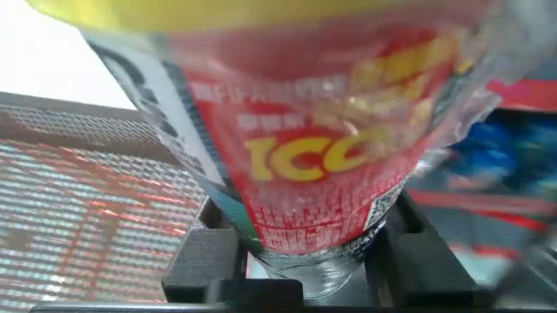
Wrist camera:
Camera-to-point (184, 182) range? In m, please. Answer in a sentence.
=> The distance between the lens and point (184, 182) is 0.432m.
How far from the camera would you say point (162, 258) is? In m, please. Answer in a sentence.
=> From where the picture was taken, point (162, 258) is about 0.378m away.
Could you tell me how far apart point (162, 258) and point (184, 182) really are? In m, please. Answer in a sentence.
=> A string stretched from point (162, 258) to point (184, 182) would measure 0.113m.
